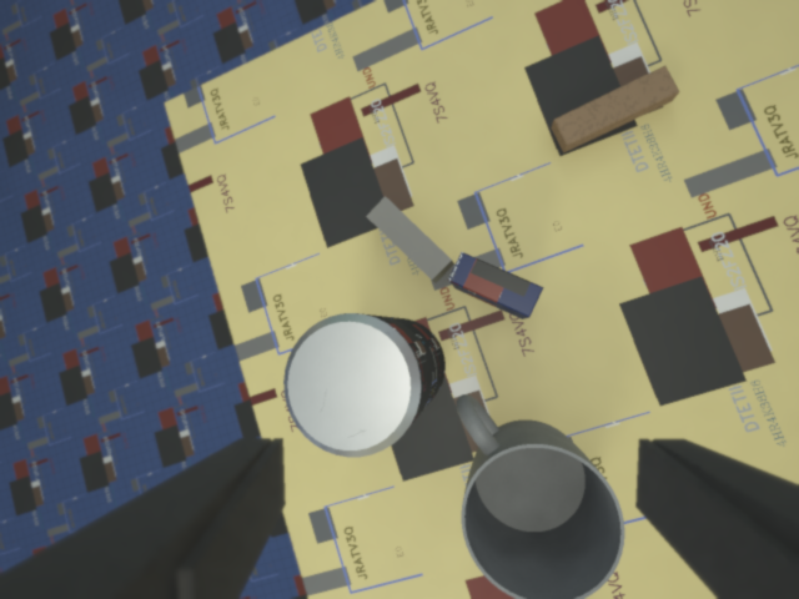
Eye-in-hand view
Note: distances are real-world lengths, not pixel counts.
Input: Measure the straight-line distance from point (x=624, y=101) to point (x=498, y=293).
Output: 6.2in
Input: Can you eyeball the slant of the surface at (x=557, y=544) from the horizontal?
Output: 87°
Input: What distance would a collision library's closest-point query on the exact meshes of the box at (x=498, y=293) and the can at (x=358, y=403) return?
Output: 1.3in
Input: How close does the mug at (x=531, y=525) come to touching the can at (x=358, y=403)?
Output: 0.5in
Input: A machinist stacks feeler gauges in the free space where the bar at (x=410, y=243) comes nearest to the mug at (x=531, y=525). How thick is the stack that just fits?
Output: 3.0in
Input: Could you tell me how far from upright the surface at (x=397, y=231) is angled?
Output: 90°
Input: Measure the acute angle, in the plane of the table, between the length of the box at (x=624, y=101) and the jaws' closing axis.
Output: 23°
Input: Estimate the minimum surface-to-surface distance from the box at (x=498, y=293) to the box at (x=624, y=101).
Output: 3.8in
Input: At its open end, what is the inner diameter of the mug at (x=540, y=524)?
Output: 3.0in
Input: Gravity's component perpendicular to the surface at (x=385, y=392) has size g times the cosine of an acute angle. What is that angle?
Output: 0°
